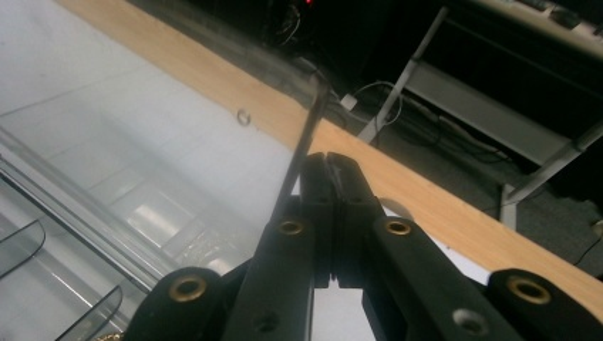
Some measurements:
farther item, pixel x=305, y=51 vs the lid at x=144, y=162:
Pixel x=305, y=51.
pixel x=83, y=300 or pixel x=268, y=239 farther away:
Pixel x=83, y=300.
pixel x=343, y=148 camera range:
34.7 cm.
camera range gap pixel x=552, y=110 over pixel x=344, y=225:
117.2 cm.
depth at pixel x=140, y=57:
32.4 cm.
